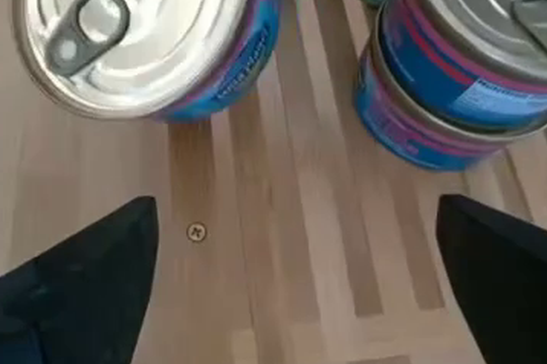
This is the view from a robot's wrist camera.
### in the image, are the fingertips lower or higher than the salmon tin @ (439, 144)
The fingertips are lower in the image.

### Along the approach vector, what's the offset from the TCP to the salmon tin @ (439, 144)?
9.9 cm from the fingertips.

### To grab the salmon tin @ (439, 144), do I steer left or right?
The salmon tin @ (439, 144)? right.

